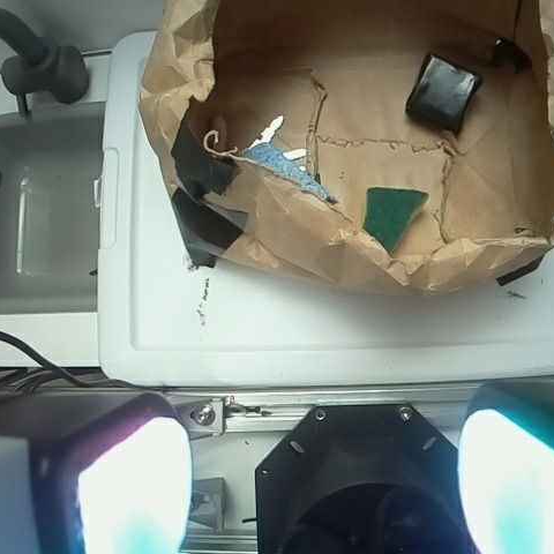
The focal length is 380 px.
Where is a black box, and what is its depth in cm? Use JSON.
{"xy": [444, 90], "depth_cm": 27.5}
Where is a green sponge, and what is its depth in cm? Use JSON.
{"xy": [394, 214], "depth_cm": 27.1}
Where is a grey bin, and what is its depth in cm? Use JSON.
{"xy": [29, 214], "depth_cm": 32.2}
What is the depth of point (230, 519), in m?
0.276
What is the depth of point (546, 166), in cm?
27.1
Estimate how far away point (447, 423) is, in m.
0.279
